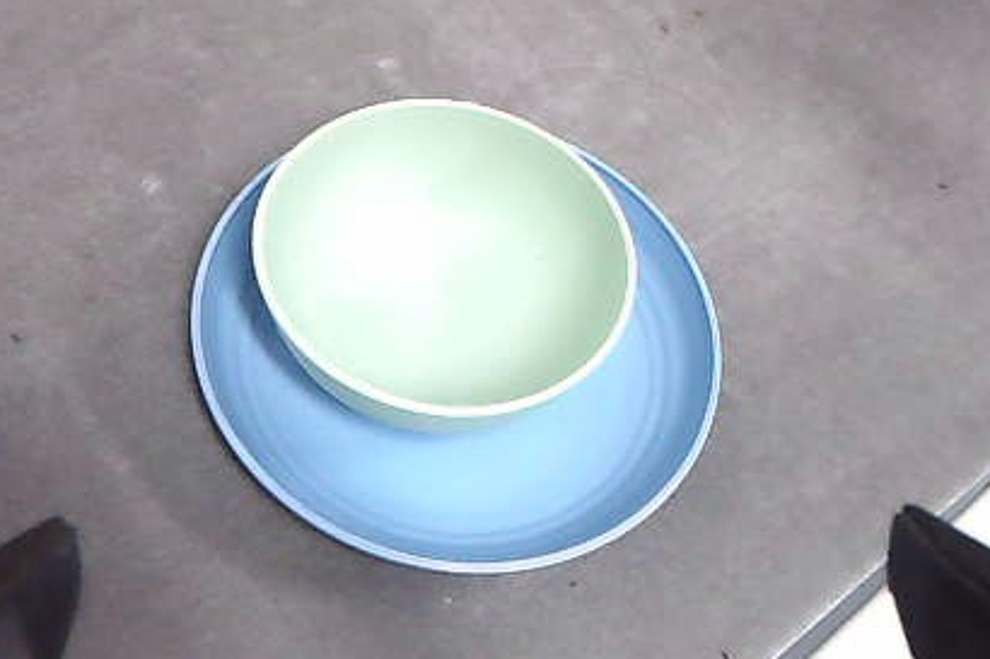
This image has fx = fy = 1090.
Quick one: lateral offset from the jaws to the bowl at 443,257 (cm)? 2.0 cm left, roughly.
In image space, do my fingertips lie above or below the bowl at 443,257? The fingertips appear below the bowl at 443,257 in the shot.
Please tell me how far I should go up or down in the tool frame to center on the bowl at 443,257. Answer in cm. The TCP, moving up or down in gripper coordinates to center on the bowl at 443,257, needs to go 7.6 cm down.
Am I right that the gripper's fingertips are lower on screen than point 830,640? No.
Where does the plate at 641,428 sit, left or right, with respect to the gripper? My answer: right.
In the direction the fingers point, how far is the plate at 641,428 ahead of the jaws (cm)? That'd be 26.5 cm.
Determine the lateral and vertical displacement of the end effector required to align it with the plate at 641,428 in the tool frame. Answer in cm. It's 5.6 cm right and 12.7 cm down in the gripper's frame.
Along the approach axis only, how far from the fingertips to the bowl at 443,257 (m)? 0.318 m from the fingertips.
